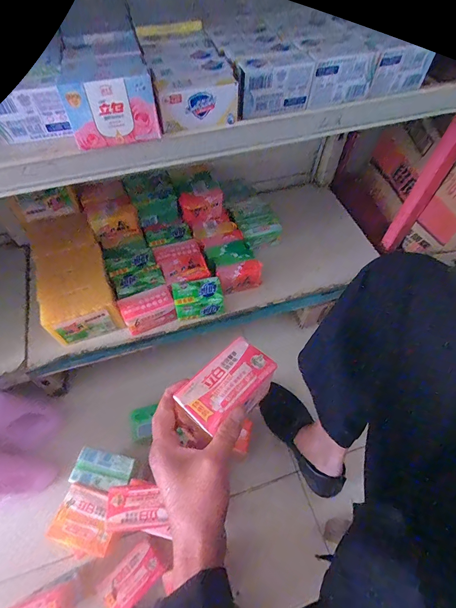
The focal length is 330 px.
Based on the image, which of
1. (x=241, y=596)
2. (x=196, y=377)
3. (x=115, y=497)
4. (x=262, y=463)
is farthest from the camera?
(x=262, y=463)

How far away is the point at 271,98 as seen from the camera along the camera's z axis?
0.422 meters

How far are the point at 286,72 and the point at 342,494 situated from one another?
2.545ft

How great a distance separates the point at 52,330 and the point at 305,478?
0.625 metres

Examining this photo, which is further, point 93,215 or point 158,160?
point 93,215

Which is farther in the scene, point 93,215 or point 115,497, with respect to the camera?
point 93,215

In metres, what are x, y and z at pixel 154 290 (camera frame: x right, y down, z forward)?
(-0.157, -0.029, 0.694)

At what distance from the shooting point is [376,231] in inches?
44.78

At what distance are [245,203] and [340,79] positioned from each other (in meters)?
0.424

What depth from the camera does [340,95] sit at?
1.451 ft

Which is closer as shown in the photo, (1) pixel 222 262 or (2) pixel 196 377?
(2) pixel 196 377

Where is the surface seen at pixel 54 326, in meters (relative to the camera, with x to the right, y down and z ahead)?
(-0.336, 0.044, 0.630)

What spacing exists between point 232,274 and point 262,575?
1.957 feet

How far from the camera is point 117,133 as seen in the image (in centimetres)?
37.4

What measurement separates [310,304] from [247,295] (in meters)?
0.147

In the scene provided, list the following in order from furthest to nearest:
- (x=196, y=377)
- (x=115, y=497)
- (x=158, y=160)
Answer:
(x=115, y=497) → (x=158, y=160) → (x=196, y=377)

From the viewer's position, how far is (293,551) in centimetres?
64.8

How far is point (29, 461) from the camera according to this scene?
2.110 feet

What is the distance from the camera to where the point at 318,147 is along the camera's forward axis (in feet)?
2.803

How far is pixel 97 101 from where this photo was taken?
344mm

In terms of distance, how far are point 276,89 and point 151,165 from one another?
18.5 cm

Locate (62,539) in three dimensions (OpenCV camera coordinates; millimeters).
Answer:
(-282, 402, 557)

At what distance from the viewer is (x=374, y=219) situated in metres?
1.083
